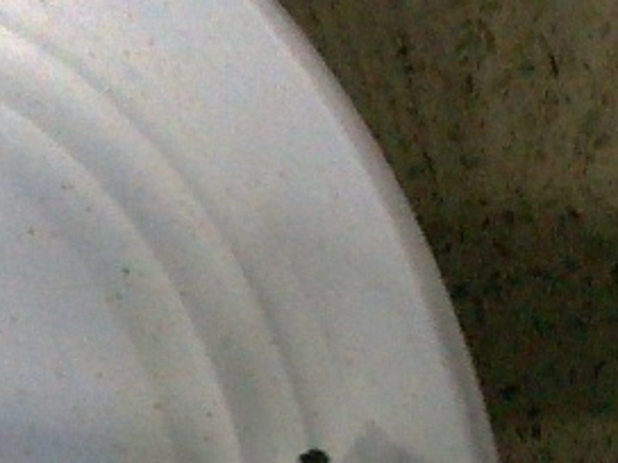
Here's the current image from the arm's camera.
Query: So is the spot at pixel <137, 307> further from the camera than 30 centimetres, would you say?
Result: nope
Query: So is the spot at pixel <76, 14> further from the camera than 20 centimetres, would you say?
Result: nope
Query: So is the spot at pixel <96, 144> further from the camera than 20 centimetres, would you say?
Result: nope
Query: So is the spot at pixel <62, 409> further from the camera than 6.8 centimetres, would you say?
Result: yep
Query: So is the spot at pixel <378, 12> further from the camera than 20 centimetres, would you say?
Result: nope
